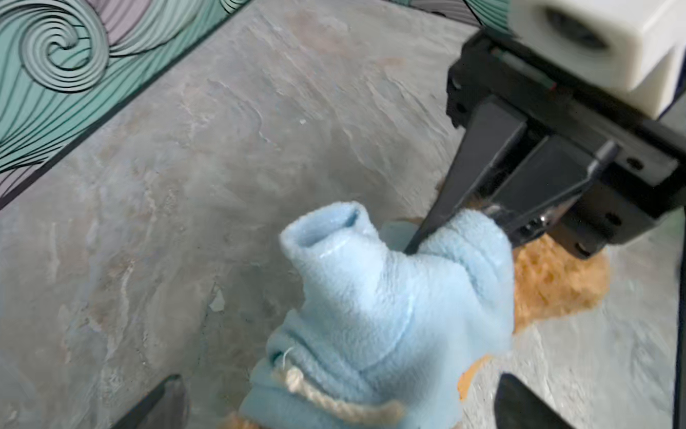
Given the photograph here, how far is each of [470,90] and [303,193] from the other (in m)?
0.289

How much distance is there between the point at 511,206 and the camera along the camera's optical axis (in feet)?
0.431

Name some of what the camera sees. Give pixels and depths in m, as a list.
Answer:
- cream drawstring (333,406): 0.117 m
- grey stone-patterned counter (122,202): 0.422 m
- light blue fleece shirt (387,326): 0.113 m

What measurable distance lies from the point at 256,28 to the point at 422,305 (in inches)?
23.98

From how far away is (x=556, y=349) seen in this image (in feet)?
1.081

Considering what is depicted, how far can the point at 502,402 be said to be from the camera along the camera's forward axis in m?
0.095

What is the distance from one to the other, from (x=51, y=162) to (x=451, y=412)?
57.9 cm

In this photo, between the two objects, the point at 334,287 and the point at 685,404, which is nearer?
the point at 334,287

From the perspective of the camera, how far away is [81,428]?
311 mm

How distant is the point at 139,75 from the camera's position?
0.549 metres

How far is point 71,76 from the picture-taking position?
47.0cm

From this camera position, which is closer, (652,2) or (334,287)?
(652,2)

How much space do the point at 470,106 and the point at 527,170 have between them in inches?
1.81

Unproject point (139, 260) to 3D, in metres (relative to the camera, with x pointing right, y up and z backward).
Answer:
(-0.225, -0.046, -0.385)

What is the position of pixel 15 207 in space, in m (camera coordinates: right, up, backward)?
(-0.405, 0.010, -0.424)

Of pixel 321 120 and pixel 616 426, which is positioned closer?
pixel 616 426

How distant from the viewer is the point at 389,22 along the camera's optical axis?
58.7cm

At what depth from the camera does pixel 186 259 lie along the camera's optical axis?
38.3 centimetres
